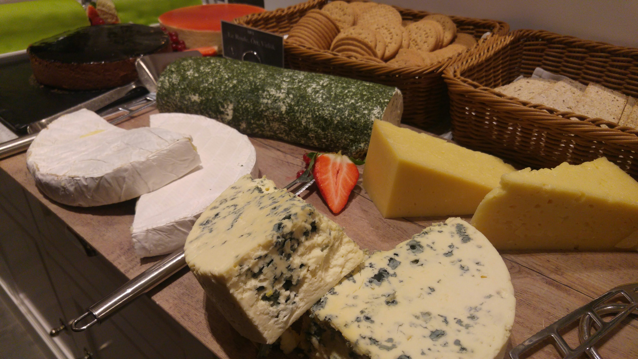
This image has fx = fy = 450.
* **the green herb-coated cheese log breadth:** 85 millimeters
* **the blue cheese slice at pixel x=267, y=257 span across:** 113 millimeters
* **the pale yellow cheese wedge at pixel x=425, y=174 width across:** 79 millimeters
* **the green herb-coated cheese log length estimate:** 294 millimeters
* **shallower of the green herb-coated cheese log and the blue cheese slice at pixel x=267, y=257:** the blue cheese slice
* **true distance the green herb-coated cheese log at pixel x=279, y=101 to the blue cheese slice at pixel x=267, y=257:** 279 millimeters
